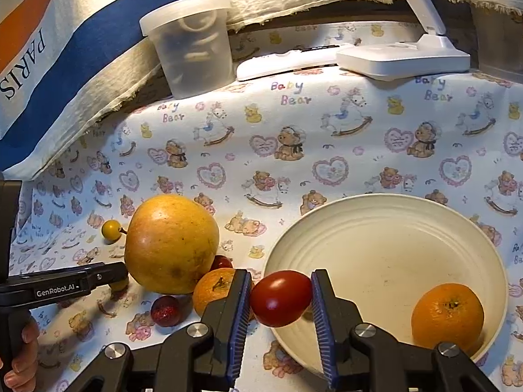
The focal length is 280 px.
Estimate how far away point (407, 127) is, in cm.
23.1
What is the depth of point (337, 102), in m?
0.232
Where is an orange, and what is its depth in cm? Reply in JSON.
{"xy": [447, 315], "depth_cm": 13.3}
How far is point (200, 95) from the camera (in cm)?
26.5
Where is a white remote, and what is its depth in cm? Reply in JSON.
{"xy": [285, 59], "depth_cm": 27.1}
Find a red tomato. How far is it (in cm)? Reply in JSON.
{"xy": [283, 298], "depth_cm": 11.3}
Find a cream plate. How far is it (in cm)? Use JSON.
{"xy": [389, 212], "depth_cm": 26.0}
